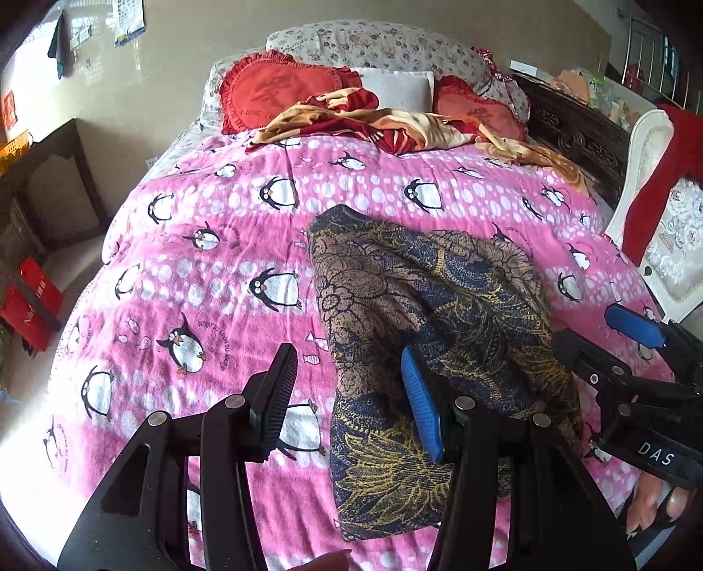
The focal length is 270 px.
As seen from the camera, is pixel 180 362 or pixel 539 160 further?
pixel 539 160

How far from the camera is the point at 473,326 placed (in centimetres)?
20.2

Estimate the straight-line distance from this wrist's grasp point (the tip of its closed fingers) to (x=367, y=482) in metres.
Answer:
0.09

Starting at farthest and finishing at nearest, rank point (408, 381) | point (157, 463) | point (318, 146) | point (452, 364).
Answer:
1. point (318, 146)
2. point (452, 364)
3. point (408, 381)
4. point (157, 463)

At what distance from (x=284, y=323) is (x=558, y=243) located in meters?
0.39

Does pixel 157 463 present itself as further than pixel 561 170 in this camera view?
No

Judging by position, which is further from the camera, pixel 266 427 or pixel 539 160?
pixel 539 160

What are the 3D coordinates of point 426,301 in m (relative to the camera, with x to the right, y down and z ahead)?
(0.064, 0.012, 0.214)

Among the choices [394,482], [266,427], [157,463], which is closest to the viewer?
[157,463]

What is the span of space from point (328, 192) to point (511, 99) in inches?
44.12

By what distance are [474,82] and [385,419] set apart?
3.926 feet

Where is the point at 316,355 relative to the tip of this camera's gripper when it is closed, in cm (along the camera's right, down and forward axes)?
(-2.7, 2.3, 9.4)

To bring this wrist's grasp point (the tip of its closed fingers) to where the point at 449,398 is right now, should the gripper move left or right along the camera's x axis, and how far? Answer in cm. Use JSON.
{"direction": "right", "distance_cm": 3.4}

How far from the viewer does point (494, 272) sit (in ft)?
0.70

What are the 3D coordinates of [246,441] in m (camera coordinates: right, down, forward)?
(-0.029, 0.044, 0.064)

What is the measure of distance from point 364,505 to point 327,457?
0.163ft

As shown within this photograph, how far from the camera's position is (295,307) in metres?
0.25

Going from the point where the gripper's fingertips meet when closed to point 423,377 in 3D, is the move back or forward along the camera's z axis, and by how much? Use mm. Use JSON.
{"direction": "back", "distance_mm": 40}

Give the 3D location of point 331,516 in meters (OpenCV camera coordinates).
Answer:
(-0.012, 0.165, 0.142)

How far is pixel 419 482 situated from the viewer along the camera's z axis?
0.443 ft

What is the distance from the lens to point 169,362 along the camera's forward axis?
197mm

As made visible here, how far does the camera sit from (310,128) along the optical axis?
38.5 cm

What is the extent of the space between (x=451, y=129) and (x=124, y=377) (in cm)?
64.7

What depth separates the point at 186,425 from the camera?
0.07m

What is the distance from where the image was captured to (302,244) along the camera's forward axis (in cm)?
30.3

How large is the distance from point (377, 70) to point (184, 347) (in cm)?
95.0

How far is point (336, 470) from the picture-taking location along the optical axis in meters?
0.15
